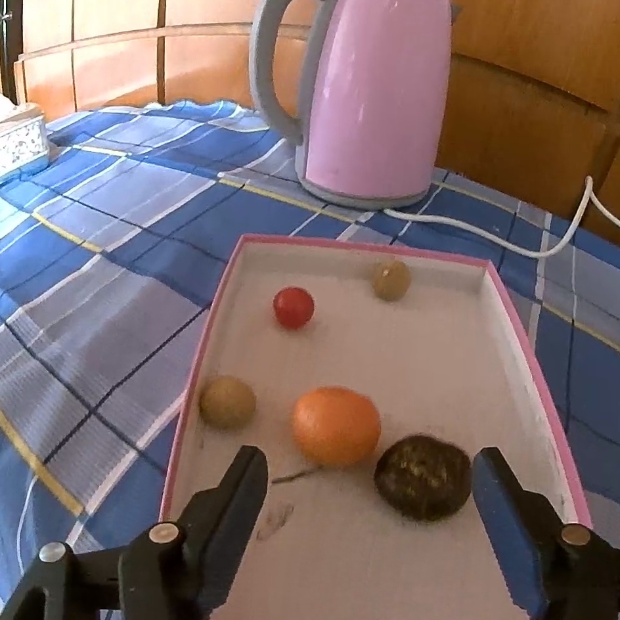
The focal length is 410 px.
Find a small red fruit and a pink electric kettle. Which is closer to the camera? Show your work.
Small red fruit: at (294, 307), depth ≈ 24.7 cm
Pink electric kettle: at (371, 92), depth ≈ 30.3 cm
Comparison: 24.7 < 30.3
Closer to the camera: small red fruit
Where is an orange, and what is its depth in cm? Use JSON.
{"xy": [336, 425], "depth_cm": 17.6}
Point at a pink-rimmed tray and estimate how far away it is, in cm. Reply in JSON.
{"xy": [522, 348], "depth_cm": 24.1}
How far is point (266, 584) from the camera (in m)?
0.150
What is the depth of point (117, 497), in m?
0.161
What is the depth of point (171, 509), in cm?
14.4
